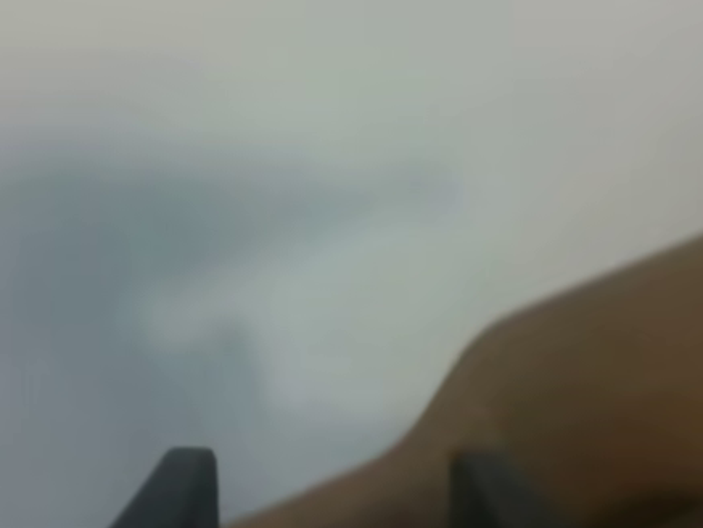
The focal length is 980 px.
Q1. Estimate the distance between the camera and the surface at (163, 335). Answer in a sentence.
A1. The distance from the camera to the surface at (163, 335) is 29.6 centimetres.

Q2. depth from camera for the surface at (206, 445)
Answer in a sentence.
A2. Relative to the camera, the surface at (206, 445) sits at a depth of 29.2 centimetres.

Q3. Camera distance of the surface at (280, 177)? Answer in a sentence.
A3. In camera coordinates, the surface at (280, 177) has a depth of 30.8 centimetres.

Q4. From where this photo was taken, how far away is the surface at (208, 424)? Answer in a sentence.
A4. The depth of the surface at (208, 424) is 29.3 centimetres.

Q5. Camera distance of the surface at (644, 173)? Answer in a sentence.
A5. The distance from the camera to the surface at (644, 173) is 32.0 centimetres.

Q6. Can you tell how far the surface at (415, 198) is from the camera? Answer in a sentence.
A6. The image puts the surface at (415, 198) at a depth of 31.1 centimetres.

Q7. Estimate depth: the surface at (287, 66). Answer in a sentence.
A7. The surface at (287, 66) lies at roughly 31.6 centimetres from the camera.

